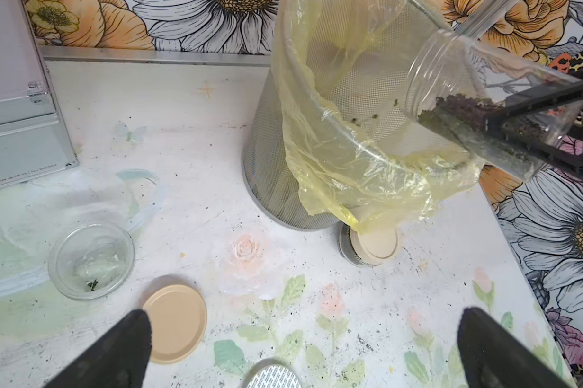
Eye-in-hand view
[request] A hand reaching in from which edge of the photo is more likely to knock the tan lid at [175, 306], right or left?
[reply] Left.
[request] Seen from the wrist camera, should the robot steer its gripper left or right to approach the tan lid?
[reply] Left.
